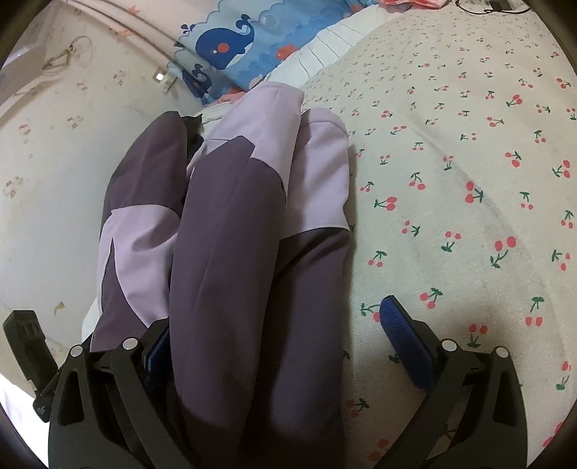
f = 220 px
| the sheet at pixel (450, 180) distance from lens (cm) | 11 |
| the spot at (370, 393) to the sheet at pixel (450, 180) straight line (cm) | 14 |
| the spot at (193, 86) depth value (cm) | 87 |
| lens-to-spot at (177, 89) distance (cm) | 97 |
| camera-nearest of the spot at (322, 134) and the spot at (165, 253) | spot at (165, 253) |
